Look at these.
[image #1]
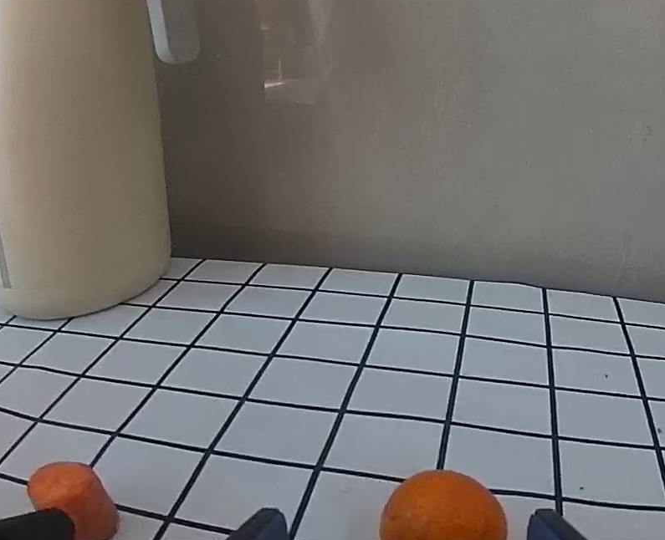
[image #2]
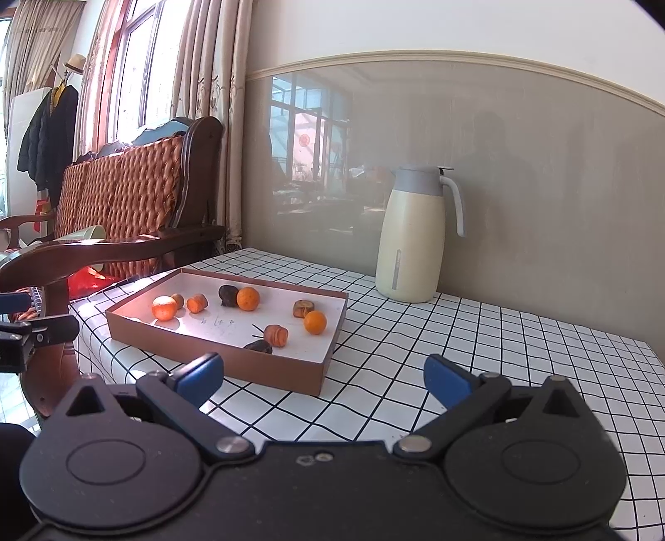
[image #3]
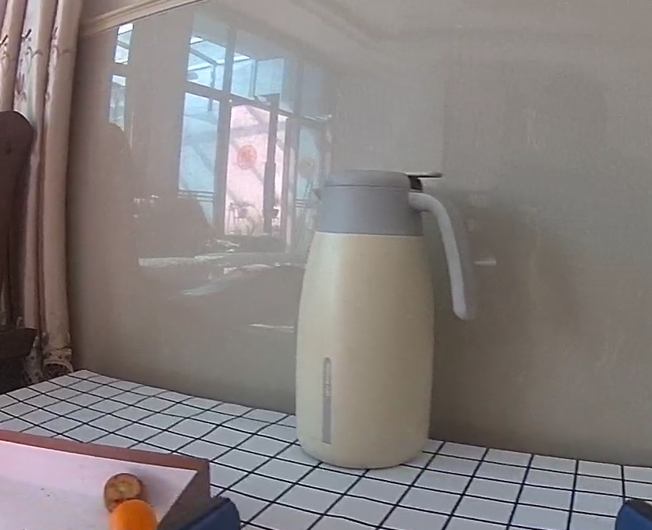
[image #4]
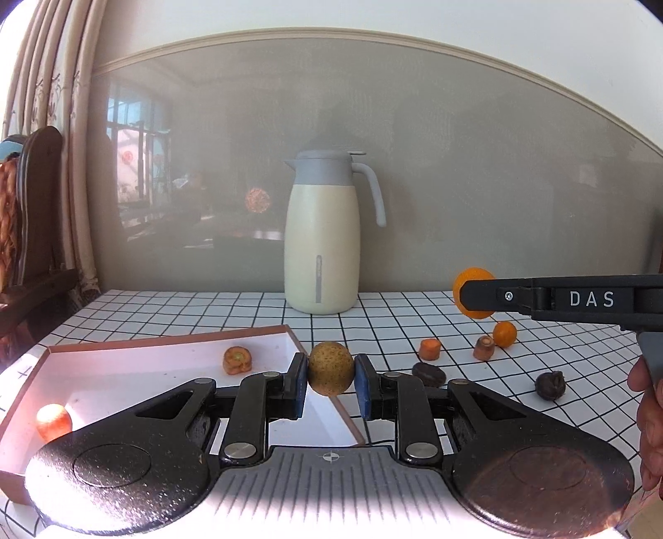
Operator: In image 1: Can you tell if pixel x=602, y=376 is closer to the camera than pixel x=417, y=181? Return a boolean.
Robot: true
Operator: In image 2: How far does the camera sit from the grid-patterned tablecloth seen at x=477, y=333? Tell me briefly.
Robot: 49.1 centimeters, roughly.
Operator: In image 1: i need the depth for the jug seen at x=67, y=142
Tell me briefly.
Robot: Depth: 32.5 centimeters.
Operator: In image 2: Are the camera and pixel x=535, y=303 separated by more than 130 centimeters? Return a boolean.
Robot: false
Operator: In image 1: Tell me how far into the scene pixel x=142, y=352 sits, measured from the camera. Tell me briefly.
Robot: Its depth is about 32.1 centimeters.
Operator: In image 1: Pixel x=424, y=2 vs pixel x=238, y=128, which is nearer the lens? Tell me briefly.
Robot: Pixel x=424, y=2 is closest.
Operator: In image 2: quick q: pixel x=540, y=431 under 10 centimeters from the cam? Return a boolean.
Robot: true
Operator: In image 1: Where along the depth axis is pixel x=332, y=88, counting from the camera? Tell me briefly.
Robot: Somewhere near 40.6 centimeters.
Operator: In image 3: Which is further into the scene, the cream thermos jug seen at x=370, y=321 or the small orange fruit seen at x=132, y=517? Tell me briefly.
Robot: My answer is the cream thermos jug.
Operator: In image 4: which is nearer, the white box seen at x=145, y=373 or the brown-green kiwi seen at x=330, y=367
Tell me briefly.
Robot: The brown-green kiwi is nearer.
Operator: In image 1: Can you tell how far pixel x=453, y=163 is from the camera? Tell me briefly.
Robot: Roughly 40.1 centimeters from the viewpoint.
